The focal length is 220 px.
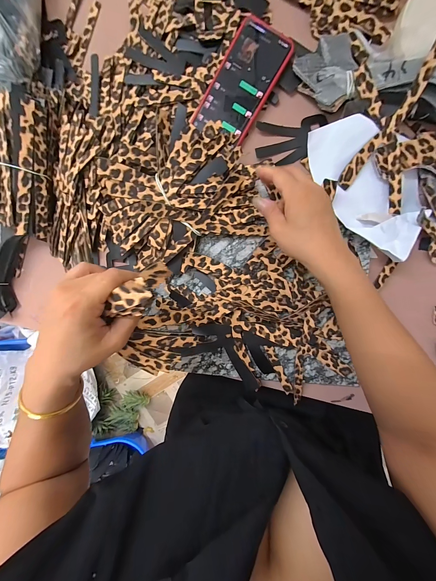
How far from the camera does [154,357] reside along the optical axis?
238 millimetres

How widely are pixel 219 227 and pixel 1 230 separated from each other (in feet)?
1.06

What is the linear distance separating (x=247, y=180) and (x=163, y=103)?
0.558ft

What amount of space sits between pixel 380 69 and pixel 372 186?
0.13 meters

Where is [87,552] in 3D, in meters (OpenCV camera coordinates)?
(-0.085, 0.170, 0.144)

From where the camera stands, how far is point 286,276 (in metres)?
0.32

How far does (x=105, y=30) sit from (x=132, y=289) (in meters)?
0.43

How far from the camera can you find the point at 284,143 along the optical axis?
32.0 cm

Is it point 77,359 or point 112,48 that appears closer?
point 77,359

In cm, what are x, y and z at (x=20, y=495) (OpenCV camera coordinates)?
(-20.2, 21.0, 22.7)

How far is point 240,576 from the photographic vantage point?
0.12 metres

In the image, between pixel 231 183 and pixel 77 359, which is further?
pixel 231 183

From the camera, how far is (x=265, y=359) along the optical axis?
1.077 feet

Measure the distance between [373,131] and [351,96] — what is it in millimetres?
52

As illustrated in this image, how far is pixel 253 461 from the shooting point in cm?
19.4

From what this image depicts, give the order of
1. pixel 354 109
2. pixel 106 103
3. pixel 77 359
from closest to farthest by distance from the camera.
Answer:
1. pixel 77 359
2. pixel 354 109
3. pixel 106 103

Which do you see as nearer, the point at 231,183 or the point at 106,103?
the point at 231,183

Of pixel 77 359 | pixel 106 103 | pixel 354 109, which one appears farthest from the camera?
pixel 106 103

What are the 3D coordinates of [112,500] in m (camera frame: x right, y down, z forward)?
(-0.080, 0.159, 0.168)

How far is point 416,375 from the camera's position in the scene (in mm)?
213

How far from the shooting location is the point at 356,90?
27.1cm

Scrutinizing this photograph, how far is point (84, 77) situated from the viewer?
0.34 m

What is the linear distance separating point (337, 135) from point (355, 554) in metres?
0.38
